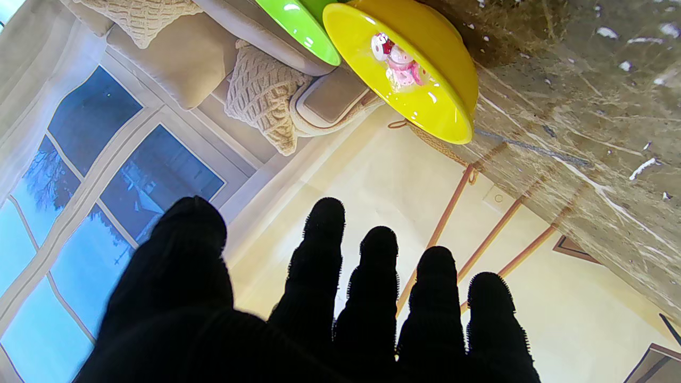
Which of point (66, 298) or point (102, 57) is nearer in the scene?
point (66, 298)

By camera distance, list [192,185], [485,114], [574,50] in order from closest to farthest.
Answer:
[574,50]
[485,114]
[192,185]

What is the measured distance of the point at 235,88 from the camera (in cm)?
62.5

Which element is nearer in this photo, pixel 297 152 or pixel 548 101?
pixel 548 101

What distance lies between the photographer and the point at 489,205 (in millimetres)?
547

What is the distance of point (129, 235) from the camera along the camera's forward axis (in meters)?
0.59

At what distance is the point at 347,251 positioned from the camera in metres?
0.57

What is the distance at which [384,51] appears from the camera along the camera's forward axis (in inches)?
9.73

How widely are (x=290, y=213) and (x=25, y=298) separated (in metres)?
0.62

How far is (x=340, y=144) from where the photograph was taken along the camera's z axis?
603 millimetres

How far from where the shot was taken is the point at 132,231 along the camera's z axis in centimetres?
58.8

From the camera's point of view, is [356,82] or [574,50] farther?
[356,82]

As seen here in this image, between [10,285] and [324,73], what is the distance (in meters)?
0.84

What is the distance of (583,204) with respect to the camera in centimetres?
29.5

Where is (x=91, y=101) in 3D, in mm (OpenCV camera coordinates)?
(-586, -219, 663)

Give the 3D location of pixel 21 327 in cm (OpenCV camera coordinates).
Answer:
(-69.8, 28.4, 61.2)

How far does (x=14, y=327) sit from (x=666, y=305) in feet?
3.84

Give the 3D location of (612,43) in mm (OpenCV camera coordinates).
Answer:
(120, -69, 128)

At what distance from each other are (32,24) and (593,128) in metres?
1.08

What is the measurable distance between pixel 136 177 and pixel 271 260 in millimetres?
334

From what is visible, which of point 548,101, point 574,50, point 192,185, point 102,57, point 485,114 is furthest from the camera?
point 102,57

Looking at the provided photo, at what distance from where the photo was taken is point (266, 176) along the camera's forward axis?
0.58 meters

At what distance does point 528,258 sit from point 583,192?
293mm
